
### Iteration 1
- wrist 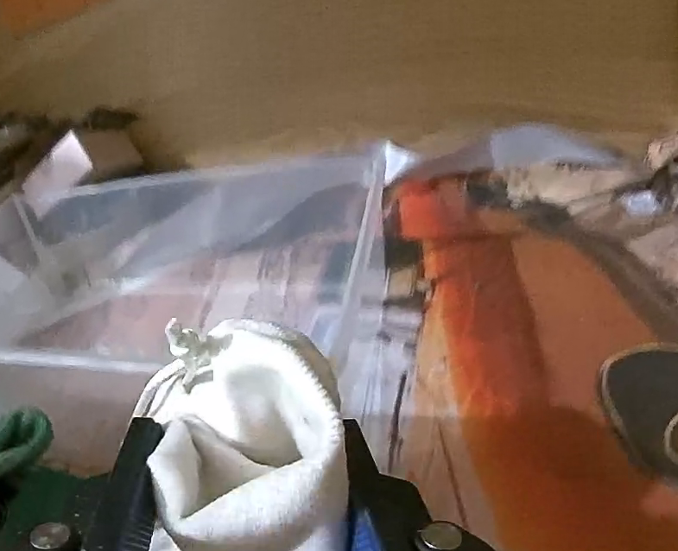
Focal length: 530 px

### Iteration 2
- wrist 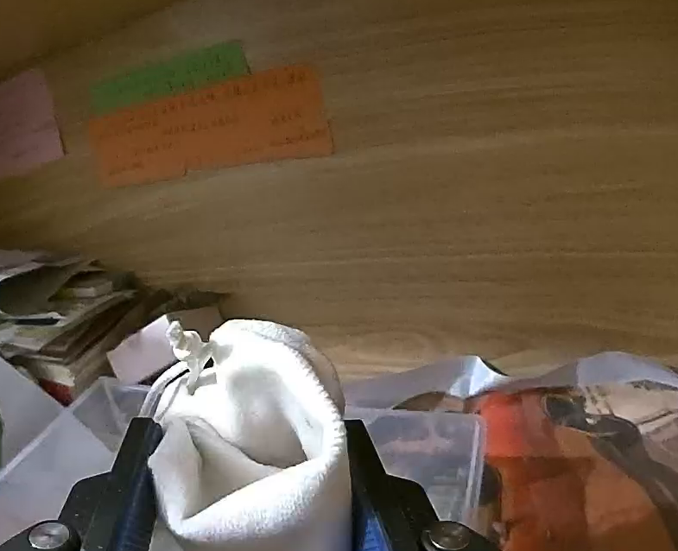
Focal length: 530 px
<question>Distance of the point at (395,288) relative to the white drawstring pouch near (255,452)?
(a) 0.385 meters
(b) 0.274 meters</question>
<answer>b</answer>
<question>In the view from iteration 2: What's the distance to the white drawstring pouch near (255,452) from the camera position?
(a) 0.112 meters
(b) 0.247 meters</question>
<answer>a</answer>
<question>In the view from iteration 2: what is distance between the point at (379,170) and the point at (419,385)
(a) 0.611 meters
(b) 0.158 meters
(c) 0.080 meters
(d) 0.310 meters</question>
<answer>b</answer>
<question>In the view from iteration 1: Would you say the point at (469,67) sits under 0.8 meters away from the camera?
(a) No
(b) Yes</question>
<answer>b</answer>
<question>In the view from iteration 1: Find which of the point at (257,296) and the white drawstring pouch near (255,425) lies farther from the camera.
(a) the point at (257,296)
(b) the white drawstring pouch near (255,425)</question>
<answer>a</answer>
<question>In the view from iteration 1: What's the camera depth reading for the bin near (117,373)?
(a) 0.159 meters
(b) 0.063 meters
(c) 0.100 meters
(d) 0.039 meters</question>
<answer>a</answer>
